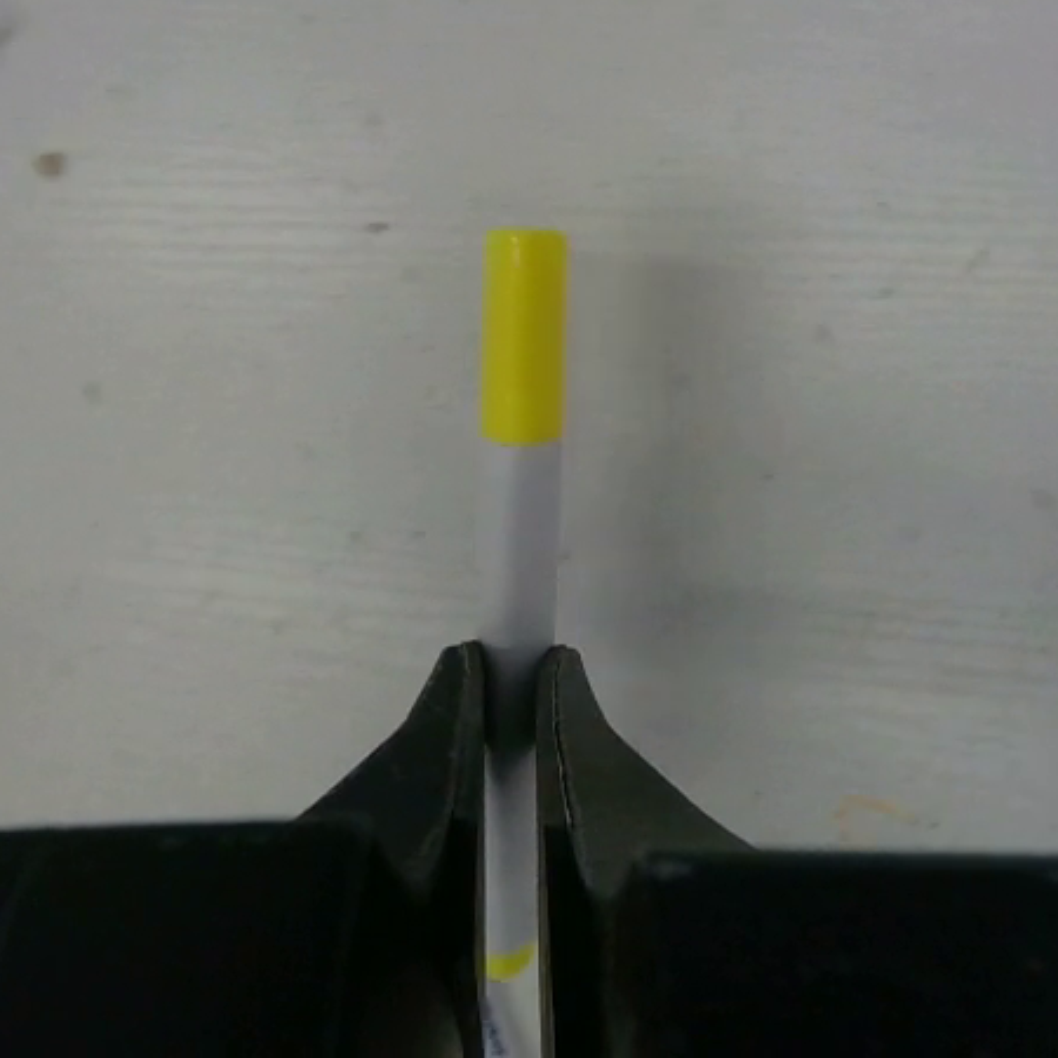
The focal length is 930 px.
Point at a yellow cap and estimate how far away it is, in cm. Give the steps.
Pixel: (525, 259)
Opposite edges: (520, 443), (525, 229)
Apparent size = sqrt((525 - 520)^2 + (443 - 229)^2) = 214 px
Physical size: about 2.9 cm
Depth = focal length * physical size / apparent size = 930 * 2.9 / 214 = 12.6 cm
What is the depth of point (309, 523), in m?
0.20
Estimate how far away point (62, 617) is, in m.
0.21
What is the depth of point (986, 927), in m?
0.03
